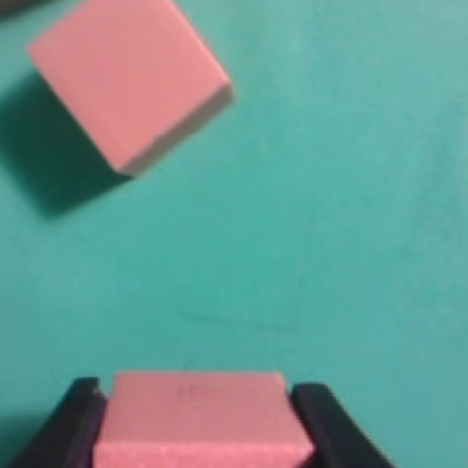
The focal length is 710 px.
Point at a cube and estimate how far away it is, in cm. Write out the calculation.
Pixel: (127, 62)
Opposite edges: (74, 115), (189, 26)
Apparent size = √((189 − 74)² + (115 − 26)²) = 145 px
True size ≈ 2.9 cm
Distance from the camera = focal length × true size / apparent size = 710 × 2.9 / 145 = 14.2 cm
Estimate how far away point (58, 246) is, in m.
0.175
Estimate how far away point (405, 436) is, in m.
0.171
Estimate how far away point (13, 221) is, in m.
0.175
